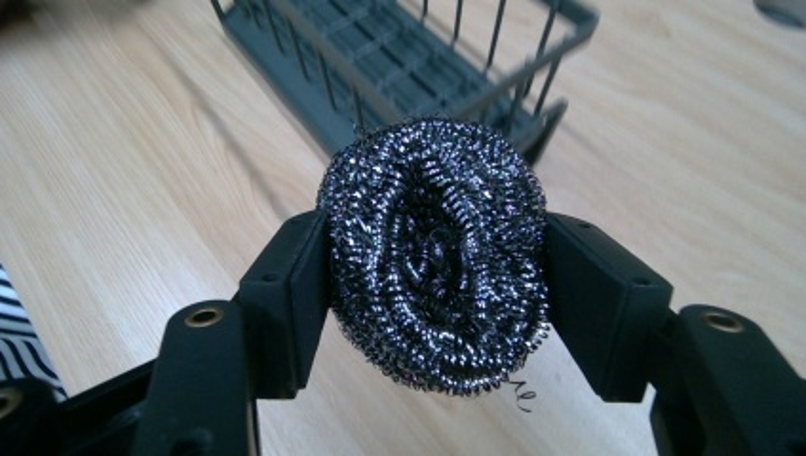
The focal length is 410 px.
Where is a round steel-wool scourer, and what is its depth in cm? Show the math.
Pixel: (432, 198)
Endpoints: (429, 118), (437, 390)
Size in the image = sqrt((437 - 429)^2 + (390 - 118)^2) = 272 px
Real size: about 6.1 cm
Depth = focal length * real size / size in the image = 410 * 6.1 / 272 = 9.2 cm
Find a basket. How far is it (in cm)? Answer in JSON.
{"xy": [371, 63], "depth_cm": 24.7}
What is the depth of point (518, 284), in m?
0.090
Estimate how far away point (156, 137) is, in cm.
26.8
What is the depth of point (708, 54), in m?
0.288
